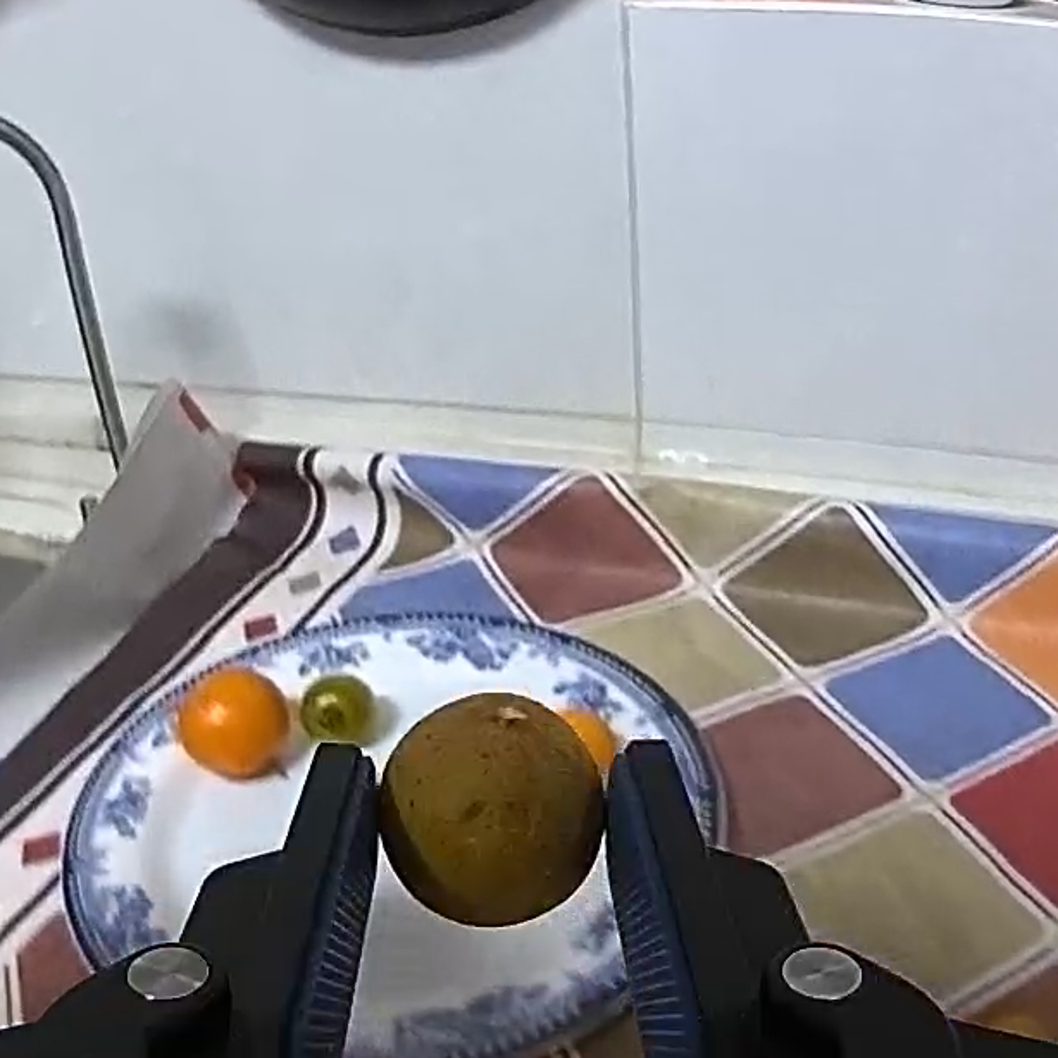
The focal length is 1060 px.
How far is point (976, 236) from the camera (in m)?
0.386
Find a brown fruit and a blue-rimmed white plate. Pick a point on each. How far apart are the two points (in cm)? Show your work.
Brown fruit: at (490, 790), depth ≈ 11.2 cm
Blue-rimmed white plate: at (452, 1000), depth ≈ 27.5 cm
Difference in the image plane ≈ 11.2 cm
Depth difference = 27.5 − 11.2 = 16.3 cm
Total distance = √(difference in the image plane² + depth difference²) = √(11.2² + 16.3²) = 19.8 cm
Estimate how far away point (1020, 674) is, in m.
0.387
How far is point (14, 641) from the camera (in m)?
0.420
